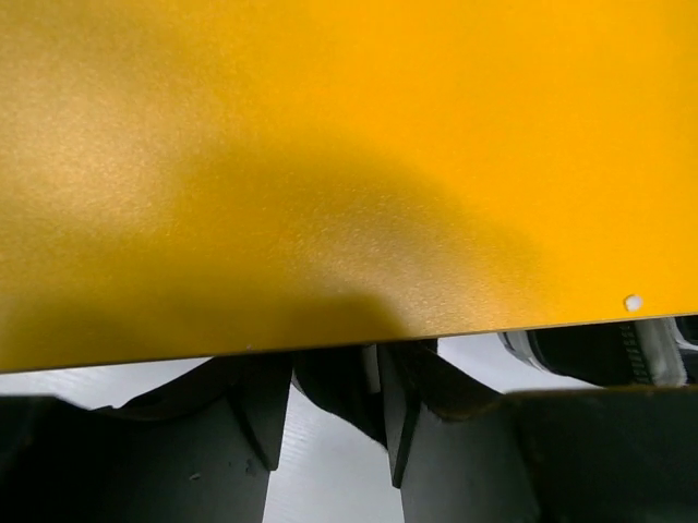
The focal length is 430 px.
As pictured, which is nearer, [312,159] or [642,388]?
[642,388]

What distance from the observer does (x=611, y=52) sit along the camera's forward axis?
80mm

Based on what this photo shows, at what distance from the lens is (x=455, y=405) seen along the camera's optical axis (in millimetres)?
65

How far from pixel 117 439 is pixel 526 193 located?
0.072m

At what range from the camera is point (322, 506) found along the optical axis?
1.172ft

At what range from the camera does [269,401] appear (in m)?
0.109

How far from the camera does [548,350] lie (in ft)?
0.643

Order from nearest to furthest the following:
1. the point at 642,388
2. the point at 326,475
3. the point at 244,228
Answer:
the point at 642,388 < the point at 244,228 < the point at 326,475

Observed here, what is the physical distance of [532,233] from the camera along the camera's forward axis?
0.256 feet

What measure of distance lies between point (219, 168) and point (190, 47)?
0.018m

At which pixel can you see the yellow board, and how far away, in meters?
(327,165), 0.069 meters

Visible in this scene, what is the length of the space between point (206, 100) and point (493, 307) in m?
0.059

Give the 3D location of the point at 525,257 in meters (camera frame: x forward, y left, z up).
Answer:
(0.078, -0.032, 0.002)

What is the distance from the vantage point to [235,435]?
78 millimetres

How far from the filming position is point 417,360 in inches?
3.70

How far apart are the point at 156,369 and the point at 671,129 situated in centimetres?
31.1

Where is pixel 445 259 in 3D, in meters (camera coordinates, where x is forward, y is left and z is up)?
(0.077, -0.017, 0.001)
